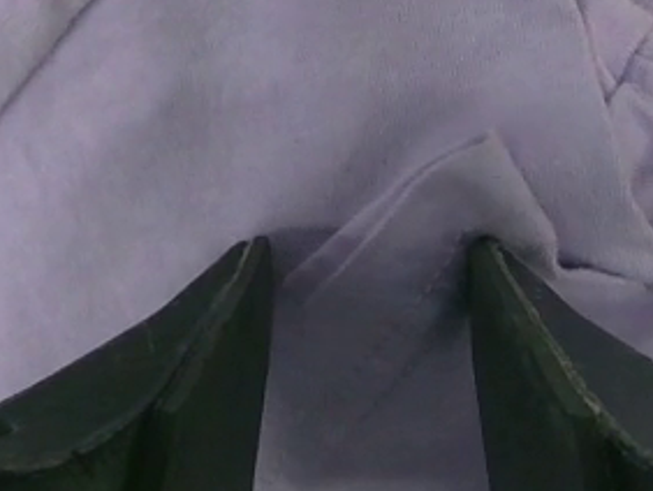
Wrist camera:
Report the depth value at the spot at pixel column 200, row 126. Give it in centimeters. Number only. 14.9
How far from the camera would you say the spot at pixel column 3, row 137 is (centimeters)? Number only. 15.4
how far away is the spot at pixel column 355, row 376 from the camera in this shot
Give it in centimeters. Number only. 15.9
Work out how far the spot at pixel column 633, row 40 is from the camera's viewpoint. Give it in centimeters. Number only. 14.0
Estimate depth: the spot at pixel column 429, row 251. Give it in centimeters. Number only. 15.0
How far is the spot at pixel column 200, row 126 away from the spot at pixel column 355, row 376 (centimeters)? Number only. 5.0
